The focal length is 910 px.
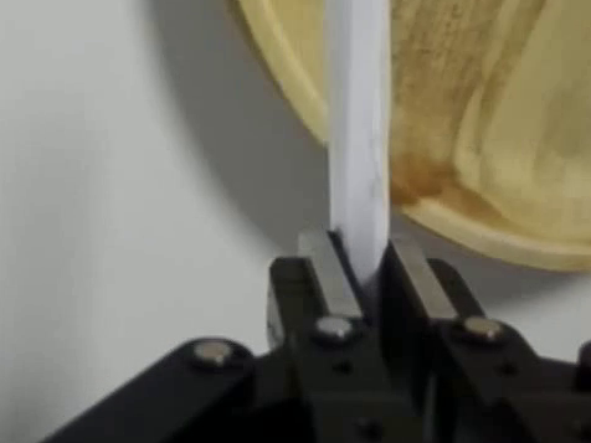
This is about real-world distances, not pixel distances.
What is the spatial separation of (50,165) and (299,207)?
8.6cm

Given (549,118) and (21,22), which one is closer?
(21,22)

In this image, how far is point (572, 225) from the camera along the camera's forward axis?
0.976 ft

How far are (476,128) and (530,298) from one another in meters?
0.097

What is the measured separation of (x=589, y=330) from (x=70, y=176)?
0.217 m

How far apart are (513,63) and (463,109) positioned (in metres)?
0.021

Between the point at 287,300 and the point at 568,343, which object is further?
the point at 568,343

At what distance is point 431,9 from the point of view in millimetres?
275

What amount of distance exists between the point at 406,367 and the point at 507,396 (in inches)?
1.28

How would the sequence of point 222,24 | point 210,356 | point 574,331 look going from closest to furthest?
point 210,356 → point 222,24 → point 574,331

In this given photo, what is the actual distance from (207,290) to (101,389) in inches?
1.93

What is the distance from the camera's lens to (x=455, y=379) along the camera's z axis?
12.9 centimetres

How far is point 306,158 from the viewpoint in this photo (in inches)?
12.03

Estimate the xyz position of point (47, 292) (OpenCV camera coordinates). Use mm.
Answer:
(-80, 23, 287)

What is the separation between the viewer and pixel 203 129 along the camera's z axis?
0.946ft

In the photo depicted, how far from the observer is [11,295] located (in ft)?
0.926

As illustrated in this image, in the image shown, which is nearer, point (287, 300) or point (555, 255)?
point (287, 300)

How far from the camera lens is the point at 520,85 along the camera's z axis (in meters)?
0.290

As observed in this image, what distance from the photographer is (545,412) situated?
10.9cm

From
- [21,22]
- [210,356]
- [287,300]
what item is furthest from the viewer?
[21,22]

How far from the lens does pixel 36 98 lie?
265 mm

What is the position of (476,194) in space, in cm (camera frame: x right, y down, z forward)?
(5.5, -0.9, 28.5)

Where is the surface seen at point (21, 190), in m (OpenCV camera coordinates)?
(-0.084, -0.010, 0.272)
